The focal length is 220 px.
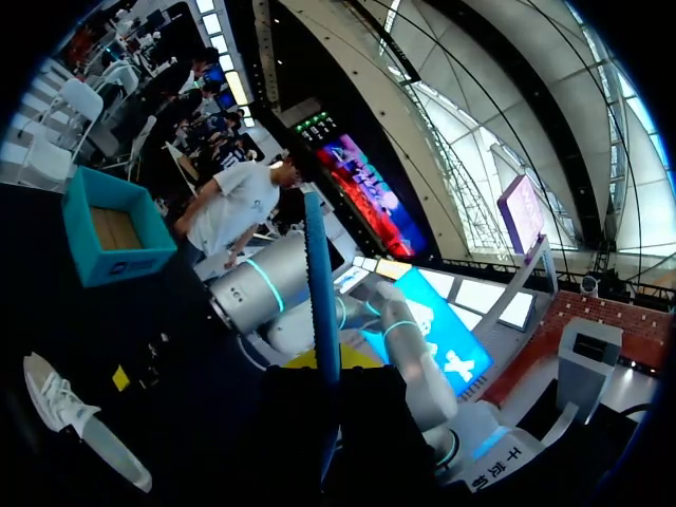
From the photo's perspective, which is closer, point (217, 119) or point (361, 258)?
point (217, 119)

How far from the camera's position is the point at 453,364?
1361 millimetres

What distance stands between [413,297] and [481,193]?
4.291 meters

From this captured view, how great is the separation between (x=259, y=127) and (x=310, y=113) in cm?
158.7

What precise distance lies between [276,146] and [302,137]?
0.812 meters

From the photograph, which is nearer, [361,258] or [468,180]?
[468,180]

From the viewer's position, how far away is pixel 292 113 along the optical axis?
220.56 inches

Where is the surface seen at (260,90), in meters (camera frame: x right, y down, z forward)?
(-2.420, -5.361, 5.333)

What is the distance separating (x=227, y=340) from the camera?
81.0cm

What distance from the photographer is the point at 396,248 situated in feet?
21.454

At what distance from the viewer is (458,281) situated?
362.9 cm

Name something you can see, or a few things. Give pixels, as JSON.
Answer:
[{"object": "insole", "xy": [321, 286]}]

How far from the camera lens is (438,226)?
5.732m

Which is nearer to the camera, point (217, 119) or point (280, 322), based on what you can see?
point (280, 322)

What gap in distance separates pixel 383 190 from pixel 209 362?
20.603 feet

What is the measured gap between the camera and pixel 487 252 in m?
4.704

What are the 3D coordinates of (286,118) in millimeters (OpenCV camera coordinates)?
(-1479, -4173, 5631)

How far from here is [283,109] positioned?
18.213ft
